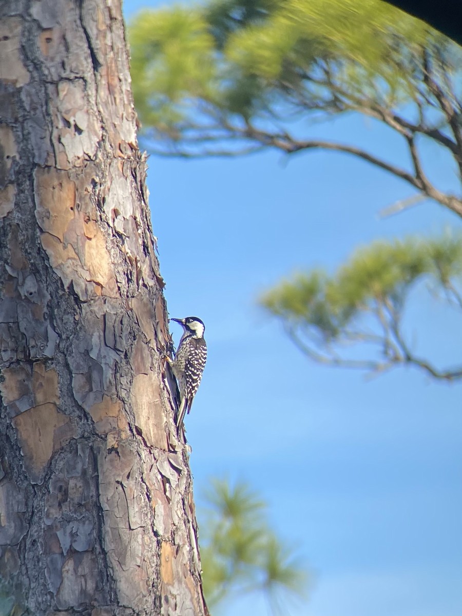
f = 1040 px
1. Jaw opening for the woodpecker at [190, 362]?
About 0.05 m.
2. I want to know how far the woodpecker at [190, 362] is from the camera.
About 1.73 m.
